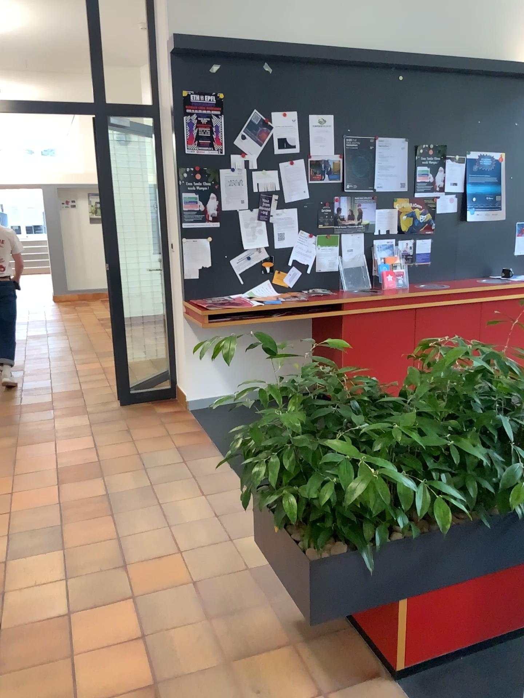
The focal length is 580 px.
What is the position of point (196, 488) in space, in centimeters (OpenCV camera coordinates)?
(-37, 83, 330)

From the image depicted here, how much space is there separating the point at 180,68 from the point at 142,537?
124 inches

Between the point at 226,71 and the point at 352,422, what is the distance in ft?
10.8

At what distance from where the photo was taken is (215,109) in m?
4.26

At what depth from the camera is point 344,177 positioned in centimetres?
474

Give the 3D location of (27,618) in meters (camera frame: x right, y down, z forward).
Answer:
(-0.91, 1.09, 2.27)

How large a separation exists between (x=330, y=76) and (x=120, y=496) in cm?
345

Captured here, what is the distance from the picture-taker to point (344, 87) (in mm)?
4574

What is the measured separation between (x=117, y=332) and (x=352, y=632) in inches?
125

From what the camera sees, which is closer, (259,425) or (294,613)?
(259,425)

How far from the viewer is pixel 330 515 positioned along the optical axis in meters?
1.69

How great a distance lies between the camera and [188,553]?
2.67 meters

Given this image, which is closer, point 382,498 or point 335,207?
point 382,498

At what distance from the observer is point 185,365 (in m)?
4.62

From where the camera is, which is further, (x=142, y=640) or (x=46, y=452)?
(x=46, y=452)

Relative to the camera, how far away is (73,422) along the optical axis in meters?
4.41

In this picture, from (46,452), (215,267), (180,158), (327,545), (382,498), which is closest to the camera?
(382,498)

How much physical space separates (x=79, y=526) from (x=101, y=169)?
9.20 feet

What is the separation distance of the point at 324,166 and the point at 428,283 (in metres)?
1.31

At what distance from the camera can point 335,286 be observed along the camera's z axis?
4.80 m

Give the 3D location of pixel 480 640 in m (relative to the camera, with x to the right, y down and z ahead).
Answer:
(0.78, 1.06, 2.06)

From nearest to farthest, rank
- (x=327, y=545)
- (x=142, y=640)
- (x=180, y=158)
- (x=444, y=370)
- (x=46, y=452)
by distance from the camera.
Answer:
(x=327, y=545) < (x=444, y=370) < (x=142, y=640) < (x=46, y=452) < (x=180, y=158)

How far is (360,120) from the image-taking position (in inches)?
184
